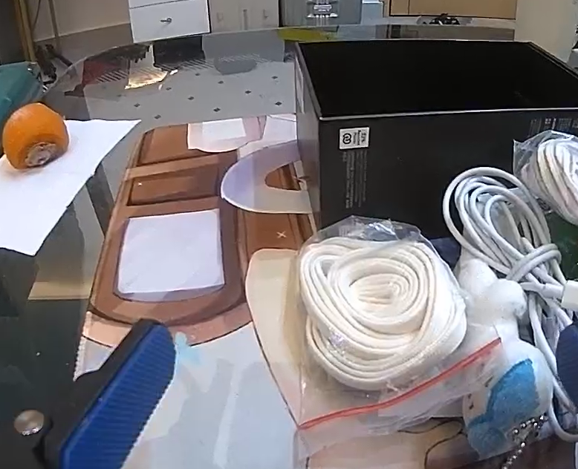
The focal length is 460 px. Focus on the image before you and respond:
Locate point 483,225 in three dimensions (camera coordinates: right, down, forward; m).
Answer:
(0.081, -0.003, 0.179)

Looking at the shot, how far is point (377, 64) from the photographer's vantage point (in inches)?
11.20

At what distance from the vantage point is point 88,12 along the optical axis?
79.93 inches

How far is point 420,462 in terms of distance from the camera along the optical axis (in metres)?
0.144

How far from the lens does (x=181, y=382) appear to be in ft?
0.586

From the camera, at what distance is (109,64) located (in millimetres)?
523

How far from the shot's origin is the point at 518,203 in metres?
0.186

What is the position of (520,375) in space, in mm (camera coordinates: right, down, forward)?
(65, 43, 116)

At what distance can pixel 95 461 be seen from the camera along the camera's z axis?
71mm

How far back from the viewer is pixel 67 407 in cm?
7.5

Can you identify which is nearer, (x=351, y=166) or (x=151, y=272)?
(x=351, y=166)

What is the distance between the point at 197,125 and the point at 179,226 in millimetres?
128

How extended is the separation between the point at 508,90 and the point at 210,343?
27.6cm

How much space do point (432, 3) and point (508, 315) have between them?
2.528 m

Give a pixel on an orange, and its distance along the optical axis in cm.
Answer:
(34, 136), 30.4 cm

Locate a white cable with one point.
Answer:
[508, 232]

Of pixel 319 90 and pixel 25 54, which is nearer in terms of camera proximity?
pixel 319 90

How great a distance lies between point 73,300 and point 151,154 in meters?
0.141

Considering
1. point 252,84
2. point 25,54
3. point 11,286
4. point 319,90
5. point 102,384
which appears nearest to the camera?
point 102,384
